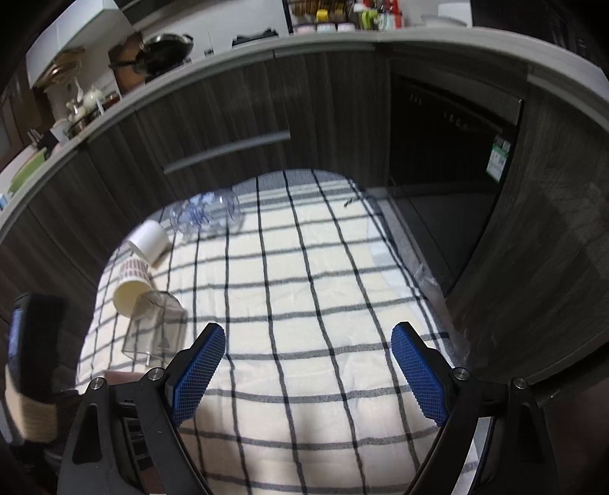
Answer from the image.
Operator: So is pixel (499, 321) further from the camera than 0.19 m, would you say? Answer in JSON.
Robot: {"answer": true}
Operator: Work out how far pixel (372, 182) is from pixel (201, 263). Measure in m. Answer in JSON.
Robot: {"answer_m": 0.917}
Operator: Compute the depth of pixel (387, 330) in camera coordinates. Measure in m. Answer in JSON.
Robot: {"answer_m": 0.249}
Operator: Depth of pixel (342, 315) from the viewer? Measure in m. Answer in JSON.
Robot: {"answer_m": 0.271}
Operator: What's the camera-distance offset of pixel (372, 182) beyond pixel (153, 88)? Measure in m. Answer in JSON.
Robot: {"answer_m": 0.487}
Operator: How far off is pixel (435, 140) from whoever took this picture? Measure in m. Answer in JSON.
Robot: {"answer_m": 0.515}
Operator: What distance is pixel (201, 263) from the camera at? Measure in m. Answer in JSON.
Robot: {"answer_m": 0.362}
